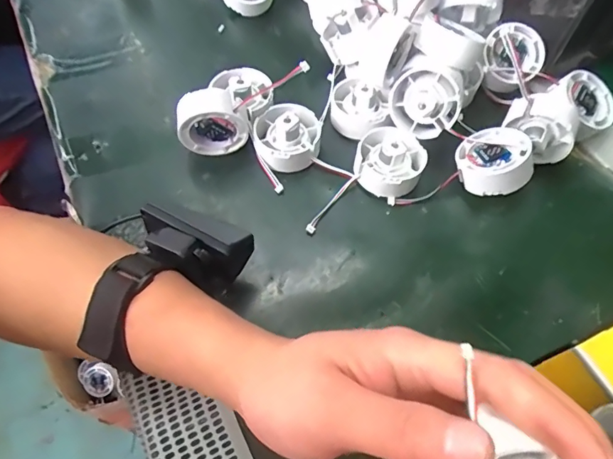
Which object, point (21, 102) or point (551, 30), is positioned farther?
point (21, 102)

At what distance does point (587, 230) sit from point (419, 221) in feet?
0.421

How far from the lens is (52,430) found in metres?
1.018

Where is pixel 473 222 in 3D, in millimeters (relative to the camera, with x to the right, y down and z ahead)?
(133, -5, 357)

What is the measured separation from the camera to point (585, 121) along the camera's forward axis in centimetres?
37.2

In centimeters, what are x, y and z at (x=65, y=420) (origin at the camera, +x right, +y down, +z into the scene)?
(-55.5, 44.1, 103.3)

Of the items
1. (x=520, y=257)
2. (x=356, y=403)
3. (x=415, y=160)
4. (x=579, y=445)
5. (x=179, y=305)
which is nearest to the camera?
(x=579, y=445)

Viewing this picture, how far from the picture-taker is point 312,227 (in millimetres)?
347

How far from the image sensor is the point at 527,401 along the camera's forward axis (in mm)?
149

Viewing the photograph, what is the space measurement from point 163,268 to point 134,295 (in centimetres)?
2.5

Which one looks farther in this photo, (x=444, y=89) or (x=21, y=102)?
(x=21, y=102)

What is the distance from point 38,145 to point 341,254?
744 millimetres

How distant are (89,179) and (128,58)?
174 mm

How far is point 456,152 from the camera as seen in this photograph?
0.361 m

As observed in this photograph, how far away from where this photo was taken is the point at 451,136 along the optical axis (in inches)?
14.34

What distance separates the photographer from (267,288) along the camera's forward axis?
32.4cm

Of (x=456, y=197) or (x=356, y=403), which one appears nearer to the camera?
(x=356, y=403)

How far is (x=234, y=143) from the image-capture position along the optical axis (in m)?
0.375

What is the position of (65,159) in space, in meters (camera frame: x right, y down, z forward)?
(-0.206, -0.060, 0.383)

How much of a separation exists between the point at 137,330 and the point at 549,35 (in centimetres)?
41.1

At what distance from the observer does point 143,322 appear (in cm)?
23.2

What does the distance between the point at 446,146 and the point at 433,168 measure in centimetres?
2.1

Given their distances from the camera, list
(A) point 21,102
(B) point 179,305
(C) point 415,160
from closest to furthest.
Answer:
(B) point 179,305 < (C) point 415,160 < (A) point 21,102
